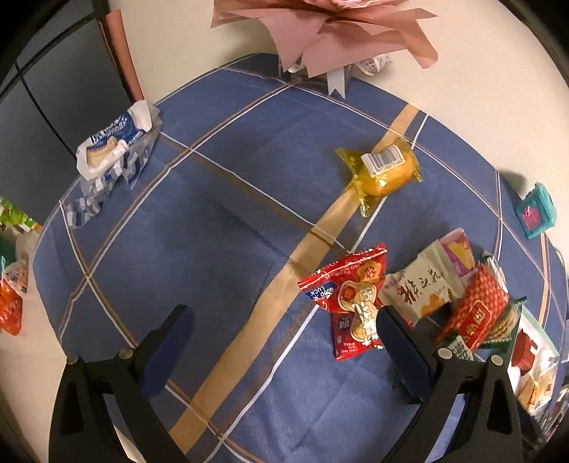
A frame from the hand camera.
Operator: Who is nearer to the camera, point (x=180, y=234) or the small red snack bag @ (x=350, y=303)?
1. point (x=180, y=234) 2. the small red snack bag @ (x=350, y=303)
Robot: 2
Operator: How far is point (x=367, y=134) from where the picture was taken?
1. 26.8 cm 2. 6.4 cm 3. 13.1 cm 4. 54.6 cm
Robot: 1
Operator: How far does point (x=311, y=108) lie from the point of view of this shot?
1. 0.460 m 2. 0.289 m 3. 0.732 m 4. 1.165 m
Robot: 2
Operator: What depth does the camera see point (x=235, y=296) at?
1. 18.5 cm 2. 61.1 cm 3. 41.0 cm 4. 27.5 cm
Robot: 1
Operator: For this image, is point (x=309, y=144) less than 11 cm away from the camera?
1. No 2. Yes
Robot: 1
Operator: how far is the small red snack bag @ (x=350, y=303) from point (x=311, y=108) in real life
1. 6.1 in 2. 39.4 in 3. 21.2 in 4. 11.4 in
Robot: 4
